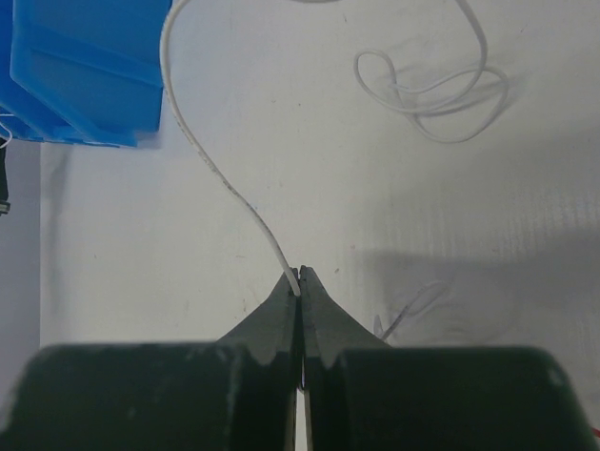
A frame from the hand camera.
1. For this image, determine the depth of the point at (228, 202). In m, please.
0.273 m.
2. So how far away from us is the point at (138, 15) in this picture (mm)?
314 mm.
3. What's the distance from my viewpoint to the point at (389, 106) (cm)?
18.3 cm.
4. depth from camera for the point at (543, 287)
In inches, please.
5.3 in.
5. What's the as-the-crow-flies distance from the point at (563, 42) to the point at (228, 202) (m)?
0.210 m.
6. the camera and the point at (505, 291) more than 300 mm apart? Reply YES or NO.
NO.
